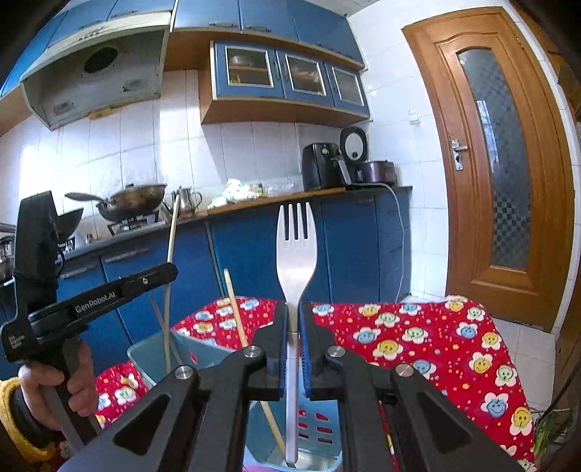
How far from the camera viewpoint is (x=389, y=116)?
121.0 centimetres

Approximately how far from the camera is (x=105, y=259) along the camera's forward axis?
1.666 ft

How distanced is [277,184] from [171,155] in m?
0.666

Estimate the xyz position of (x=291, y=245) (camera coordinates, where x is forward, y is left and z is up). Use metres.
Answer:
(0.144, 0.000, 0.005)

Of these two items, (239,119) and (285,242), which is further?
(239,119)

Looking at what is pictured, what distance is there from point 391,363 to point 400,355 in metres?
0.019

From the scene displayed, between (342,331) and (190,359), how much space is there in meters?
0.225

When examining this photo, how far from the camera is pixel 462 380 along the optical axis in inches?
6.43

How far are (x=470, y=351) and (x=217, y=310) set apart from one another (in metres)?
0.468

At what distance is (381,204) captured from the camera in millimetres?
1132

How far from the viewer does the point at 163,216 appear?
1001mm

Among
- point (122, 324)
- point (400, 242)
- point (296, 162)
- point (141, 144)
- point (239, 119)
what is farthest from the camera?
point (296, 162)

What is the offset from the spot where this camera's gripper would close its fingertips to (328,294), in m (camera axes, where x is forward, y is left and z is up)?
(0.874, -0.168, -0.158)

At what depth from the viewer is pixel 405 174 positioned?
50.17 inches

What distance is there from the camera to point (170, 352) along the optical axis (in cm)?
18.9

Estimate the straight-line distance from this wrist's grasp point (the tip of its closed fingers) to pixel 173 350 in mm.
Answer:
153

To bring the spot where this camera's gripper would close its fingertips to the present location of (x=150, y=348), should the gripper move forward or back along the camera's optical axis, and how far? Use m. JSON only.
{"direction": "forward", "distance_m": 0.045}

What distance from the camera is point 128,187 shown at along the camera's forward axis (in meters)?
0.712

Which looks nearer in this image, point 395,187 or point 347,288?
point 347,288

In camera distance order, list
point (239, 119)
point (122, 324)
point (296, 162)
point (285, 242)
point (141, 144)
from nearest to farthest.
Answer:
1. point (285, 242)
2. point (122, 324)
3. point (141, 144)
4. point (239, 119)
5. point (296, 162)

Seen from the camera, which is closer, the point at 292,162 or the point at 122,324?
the point at 122,324

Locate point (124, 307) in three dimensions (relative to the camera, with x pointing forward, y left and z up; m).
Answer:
(0.552, 0.536, -0.177)

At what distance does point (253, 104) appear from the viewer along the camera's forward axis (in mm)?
931

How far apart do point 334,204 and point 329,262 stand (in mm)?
257

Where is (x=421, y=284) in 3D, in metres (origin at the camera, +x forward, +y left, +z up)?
(1.371, -0.915, -0.223)

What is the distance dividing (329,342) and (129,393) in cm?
31.9

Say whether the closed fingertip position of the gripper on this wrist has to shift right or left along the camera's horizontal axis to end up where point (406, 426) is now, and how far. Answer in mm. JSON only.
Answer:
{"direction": "right", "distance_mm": 33}
